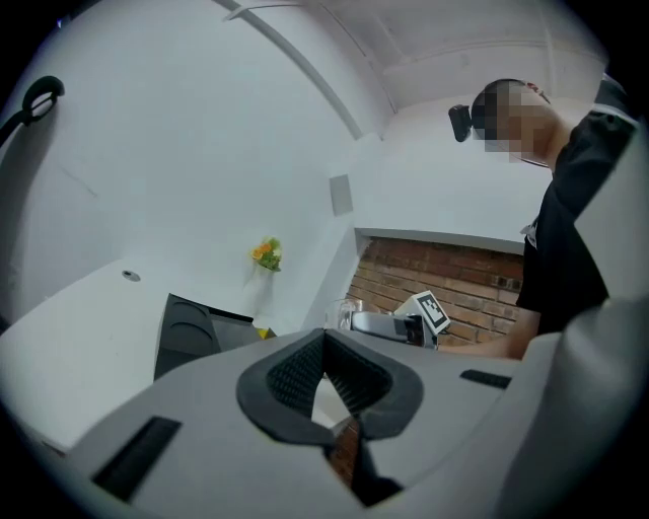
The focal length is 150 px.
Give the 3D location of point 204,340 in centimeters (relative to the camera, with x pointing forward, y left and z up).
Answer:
(21.6, 21.5, -14.7)

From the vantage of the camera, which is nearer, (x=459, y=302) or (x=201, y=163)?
(x=201, y=163)

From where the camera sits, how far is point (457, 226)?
481mm

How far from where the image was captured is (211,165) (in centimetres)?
46.0

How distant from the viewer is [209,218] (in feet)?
1.65

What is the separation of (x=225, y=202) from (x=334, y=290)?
646 millimetres

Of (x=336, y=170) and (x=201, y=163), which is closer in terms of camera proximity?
(x=201, y=163)

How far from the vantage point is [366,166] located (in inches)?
31.97

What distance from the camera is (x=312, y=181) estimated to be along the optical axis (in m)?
0.77

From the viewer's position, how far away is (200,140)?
400 mm

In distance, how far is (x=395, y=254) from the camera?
0.74 m

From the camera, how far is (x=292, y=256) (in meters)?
0.77

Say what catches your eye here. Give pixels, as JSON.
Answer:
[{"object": "cup", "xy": [347, 314]}]

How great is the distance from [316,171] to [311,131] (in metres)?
0.24

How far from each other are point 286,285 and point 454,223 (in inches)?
31.94

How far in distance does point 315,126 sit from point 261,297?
934 millimetres

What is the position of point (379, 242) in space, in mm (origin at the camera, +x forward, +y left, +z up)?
(837, -320, 92)

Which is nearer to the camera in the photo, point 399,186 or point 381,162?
point 399,186
